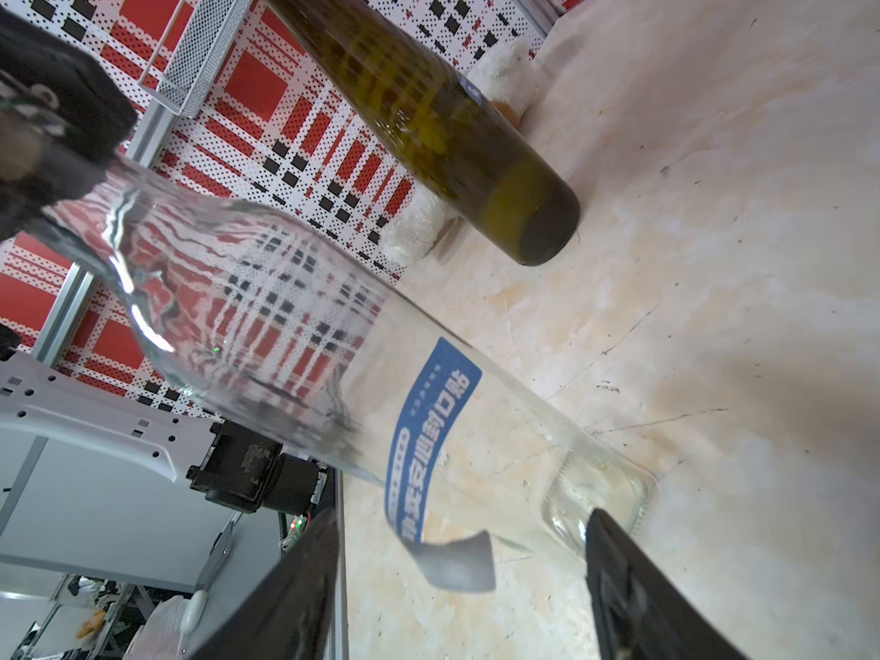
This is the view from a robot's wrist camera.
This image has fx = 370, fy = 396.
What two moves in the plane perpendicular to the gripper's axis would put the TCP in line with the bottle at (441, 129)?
You'd move 1.1 centimeters left and 8.6 centimeters up.

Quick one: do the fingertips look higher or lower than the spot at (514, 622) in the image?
The fingertips are higher in the image.

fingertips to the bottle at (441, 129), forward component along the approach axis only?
22.8 centimeters along the approach axis.

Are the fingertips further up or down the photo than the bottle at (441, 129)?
The fingertips are further down in the photo.

